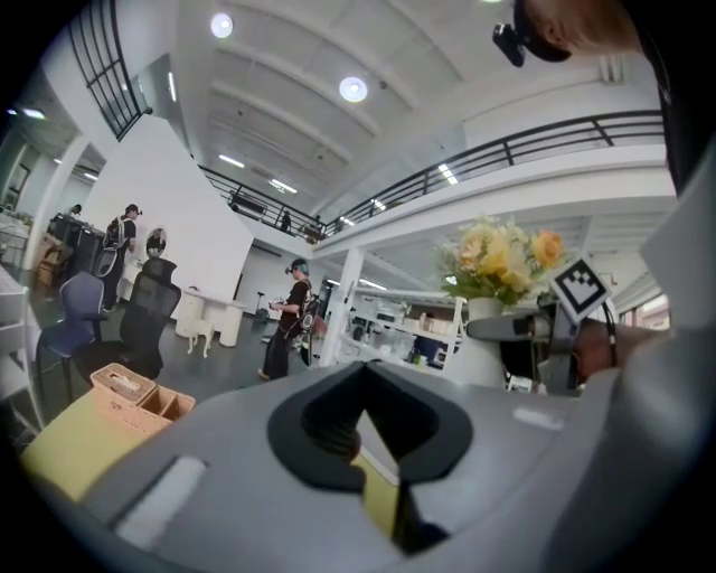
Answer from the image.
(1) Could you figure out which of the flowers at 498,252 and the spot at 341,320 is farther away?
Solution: The spot at 341,320
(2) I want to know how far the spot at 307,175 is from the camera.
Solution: About 6.43m
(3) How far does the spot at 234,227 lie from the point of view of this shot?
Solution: About 2.69m
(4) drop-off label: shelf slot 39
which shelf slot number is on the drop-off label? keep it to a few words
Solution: slot 39
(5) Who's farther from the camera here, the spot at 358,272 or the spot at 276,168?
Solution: The spot at 276,168
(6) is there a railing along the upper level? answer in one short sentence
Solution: yes, a dark railing runs along the upper level.
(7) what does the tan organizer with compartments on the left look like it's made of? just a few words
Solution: woven wicker or rattan
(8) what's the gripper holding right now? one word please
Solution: nothing
